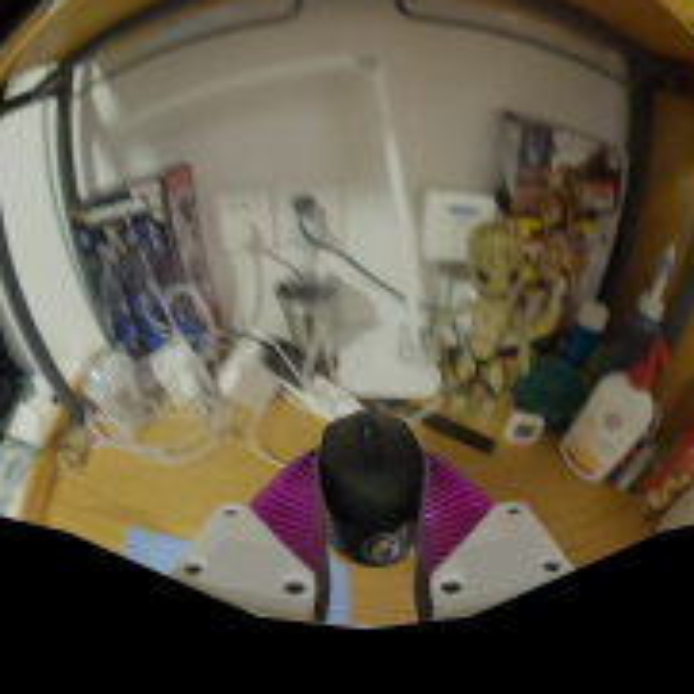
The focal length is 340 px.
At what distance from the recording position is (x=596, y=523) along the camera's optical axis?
267 mm

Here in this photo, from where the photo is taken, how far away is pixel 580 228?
13.63 inches

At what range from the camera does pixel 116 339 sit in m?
0.47

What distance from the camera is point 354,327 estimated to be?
0.54 meters

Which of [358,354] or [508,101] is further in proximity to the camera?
[358,354]

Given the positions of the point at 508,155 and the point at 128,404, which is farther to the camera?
the point at 128,404

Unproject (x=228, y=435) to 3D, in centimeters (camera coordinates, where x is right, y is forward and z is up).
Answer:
(-15.7, 41.4, -11.7)

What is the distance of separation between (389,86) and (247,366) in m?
0.39

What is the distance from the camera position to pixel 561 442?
356 mm

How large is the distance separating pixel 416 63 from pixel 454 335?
378mm

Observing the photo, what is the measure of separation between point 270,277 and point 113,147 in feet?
1.14

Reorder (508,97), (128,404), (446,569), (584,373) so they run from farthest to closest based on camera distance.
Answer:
(584,373) → (128,404) → (508,97) → (446,569)

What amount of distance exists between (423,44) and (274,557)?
48.2cm

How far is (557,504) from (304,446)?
0.32 m

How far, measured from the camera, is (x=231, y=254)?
0.47m

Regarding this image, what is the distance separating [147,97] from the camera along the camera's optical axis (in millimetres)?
302

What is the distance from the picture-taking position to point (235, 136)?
355mm

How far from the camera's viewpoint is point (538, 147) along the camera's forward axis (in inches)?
11.36

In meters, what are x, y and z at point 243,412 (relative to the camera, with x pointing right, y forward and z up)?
(-0.143, 0.444, -0.091)

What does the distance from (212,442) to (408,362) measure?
293 millimetres

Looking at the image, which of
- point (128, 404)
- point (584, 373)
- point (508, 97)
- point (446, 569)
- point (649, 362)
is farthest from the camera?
point (584, 373)

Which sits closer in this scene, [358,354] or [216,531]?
[216,531]

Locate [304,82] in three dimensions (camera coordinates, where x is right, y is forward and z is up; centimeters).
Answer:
(-5.7, 31.2, 32.0)
